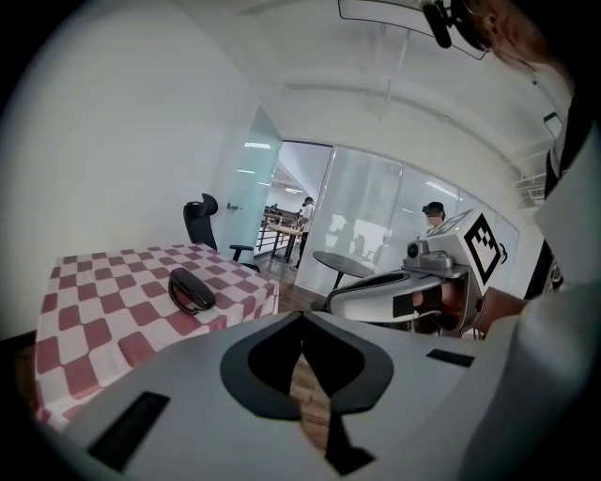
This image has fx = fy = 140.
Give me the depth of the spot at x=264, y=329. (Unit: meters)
0.075 meters

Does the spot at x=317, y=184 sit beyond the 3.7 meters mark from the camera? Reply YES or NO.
NO

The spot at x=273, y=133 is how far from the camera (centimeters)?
191.4 centimeters

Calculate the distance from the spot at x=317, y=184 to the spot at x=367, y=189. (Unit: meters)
0.832 meters

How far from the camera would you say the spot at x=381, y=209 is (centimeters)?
193.5 centimeters

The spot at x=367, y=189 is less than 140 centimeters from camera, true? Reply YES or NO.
NO

